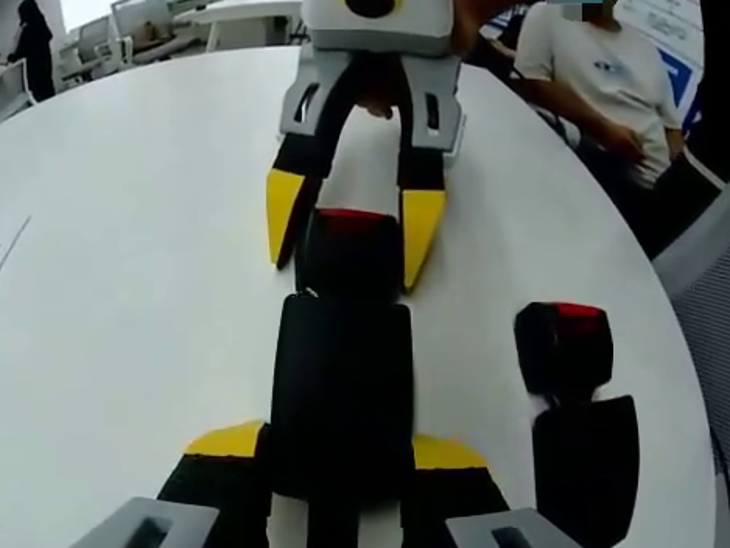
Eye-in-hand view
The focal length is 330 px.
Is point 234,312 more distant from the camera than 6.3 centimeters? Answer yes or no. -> yes
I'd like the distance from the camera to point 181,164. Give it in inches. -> 8.8 inches
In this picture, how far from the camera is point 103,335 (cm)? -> 13.0 centimeters
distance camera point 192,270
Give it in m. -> 0.163 meters
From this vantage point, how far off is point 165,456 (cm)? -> 10.3 centimeters
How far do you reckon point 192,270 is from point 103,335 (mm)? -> 62 millimeters
